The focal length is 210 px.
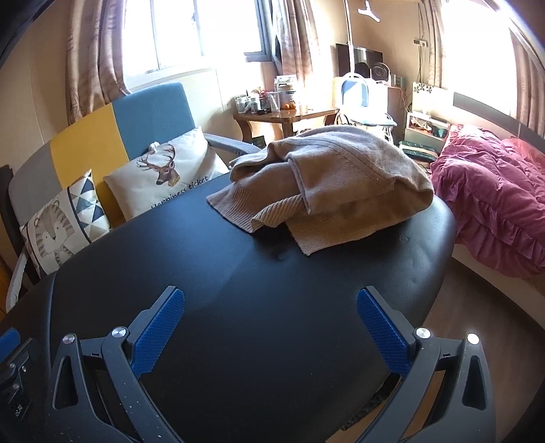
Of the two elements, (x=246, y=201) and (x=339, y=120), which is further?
(x=339, y=120)

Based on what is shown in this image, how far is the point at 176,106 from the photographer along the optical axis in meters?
0.850

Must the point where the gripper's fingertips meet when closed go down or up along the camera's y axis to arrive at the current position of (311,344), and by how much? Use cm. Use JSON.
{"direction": "down", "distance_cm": 9.5}

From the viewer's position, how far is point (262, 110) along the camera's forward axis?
111.9cm

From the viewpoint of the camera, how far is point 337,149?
0.325 m

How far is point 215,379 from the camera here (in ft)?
0.597

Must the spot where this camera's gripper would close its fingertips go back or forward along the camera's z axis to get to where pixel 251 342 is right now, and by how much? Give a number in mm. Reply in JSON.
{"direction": "forward", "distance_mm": 87}

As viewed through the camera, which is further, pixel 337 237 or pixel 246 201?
pixel 246 201

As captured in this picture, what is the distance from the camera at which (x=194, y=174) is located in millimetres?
826

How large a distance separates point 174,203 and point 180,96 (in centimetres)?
74.4

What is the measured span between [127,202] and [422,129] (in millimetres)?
2703

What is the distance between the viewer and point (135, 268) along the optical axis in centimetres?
32.3

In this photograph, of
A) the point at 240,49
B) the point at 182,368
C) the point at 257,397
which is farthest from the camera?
the point at 240,49

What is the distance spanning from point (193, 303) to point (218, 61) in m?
1.504

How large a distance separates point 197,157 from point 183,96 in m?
0.385

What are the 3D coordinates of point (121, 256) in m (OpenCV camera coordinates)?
(-0.300, 0.060, 0.350)

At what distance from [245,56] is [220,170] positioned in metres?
1.049

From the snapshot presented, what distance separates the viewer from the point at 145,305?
263mm

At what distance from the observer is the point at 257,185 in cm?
38.1

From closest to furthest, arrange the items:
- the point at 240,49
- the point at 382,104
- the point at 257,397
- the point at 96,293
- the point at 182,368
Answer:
the point at 257,397 → the point at 182,368 → the point at 96,293 → the point at 240,49 → the point at 382,104

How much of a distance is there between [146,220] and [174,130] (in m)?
0.659

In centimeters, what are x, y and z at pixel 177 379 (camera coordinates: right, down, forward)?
(-10.6, 17.8, 18.1)

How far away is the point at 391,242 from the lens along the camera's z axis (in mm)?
300

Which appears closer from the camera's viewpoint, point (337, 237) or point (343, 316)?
point (343, 316)

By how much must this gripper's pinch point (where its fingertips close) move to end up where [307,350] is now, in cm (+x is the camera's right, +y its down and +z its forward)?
(4.3, 10.0, 7.2)

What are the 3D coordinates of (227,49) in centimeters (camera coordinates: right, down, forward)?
(-29.1, -127.6, 107.7)

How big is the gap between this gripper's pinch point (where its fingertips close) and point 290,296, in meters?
0.142
